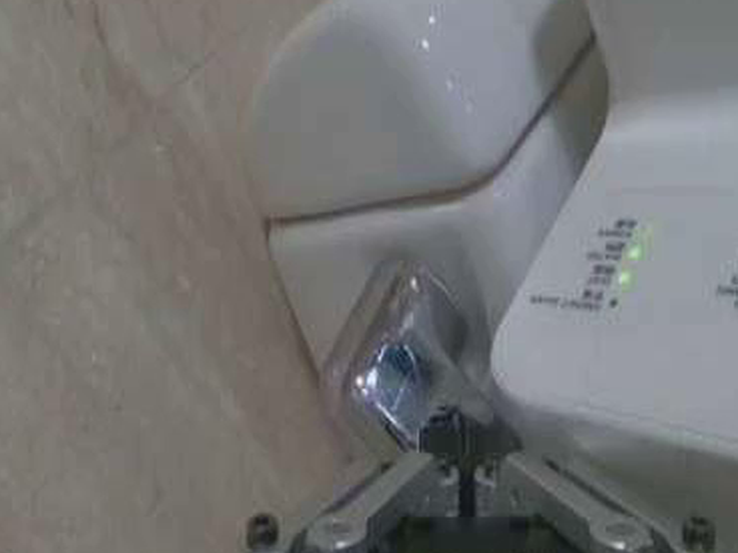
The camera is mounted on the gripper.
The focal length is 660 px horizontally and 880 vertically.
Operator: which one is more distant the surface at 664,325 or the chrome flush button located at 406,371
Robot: The chrome flush button located at 406,371.
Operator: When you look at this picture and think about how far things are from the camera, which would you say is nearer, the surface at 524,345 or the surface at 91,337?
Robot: The surface at 524,345.
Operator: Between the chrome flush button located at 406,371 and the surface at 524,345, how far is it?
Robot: 77 mm.
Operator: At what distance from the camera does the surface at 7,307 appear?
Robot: 343 mm.
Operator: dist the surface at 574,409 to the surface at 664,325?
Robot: 27 mm.
